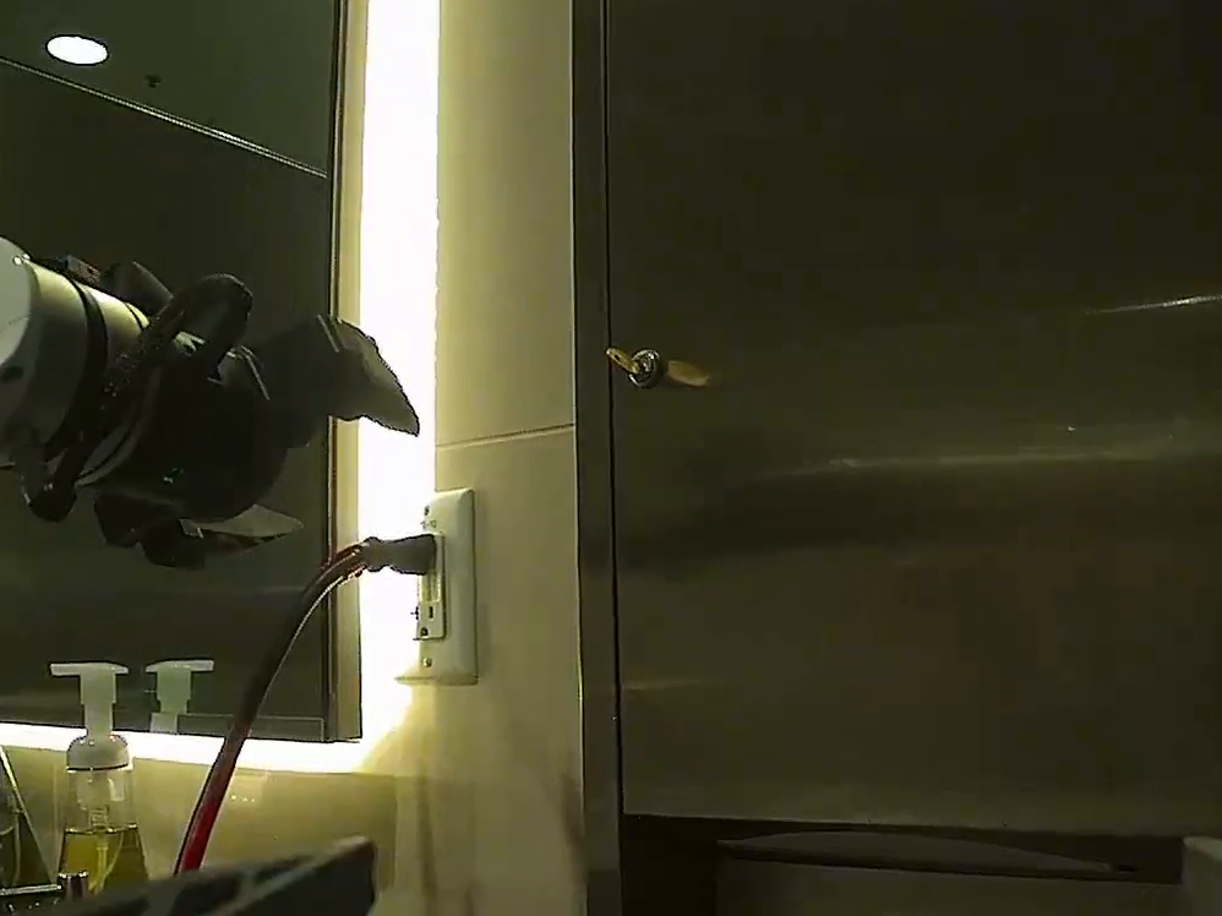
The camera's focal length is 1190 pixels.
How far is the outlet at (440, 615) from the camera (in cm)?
74.1
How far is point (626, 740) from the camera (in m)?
0.668
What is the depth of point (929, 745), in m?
0.580
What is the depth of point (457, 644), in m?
0.726
